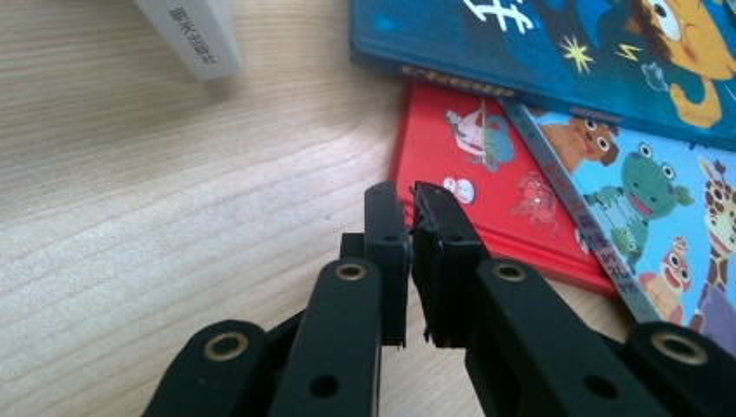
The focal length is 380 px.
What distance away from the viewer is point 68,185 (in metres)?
0.11

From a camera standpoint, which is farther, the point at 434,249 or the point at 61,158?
the point at 61,158

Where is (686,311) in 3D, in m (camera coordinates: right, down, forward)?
(0.126, 0.041, 0.148)

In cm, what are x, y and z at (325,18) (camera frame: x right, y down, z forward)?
(-1.8, -8.1, 16.1)

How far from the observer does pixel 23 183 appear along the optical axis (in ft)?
0.35

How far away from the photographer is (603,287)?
0.498 feet

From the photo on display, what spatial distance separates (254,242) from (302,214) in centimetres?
1.9

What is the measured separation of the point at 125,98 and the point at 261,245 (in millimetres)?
66

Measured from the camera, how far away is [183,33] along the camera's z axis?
0.10 meters

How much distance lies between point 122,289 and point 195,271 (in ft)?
0.06

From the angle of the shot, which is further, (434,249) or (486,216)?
(486,216)

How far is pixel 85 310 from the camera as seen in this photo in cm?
10.3

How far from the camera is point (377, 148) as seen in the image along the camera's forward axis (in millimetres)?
149

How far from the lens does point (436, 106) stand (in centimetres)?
15.1

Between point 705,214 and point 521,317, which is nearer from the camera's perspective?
point 521,317

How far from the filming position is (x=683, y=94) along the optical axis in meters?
0.18

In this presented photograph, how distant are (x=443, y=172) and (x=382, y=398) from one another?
3.19 inches

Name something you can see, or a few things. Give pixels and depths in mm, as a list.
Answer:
- white book (191, 33): 106 mm
